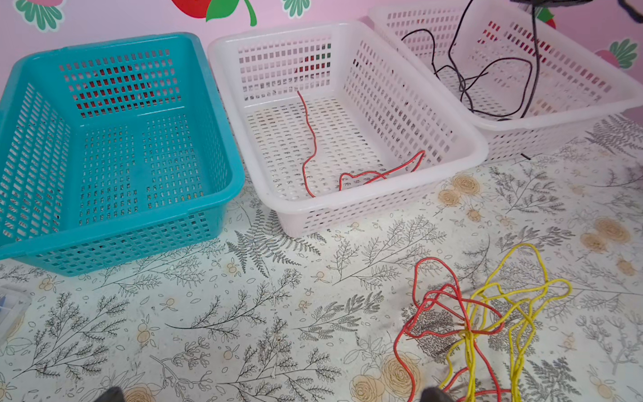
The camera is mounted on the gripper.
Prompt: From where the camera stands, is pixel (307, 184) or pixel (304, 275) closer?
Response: pixel (304, 275)

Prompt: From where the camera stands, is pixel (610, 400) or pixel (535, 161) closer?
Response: pixel (610, 400)

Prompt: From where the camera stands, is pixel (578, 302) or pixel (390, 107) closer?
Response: pixel (578, 302)

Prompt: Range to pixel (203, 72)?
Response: 16.2 inches.

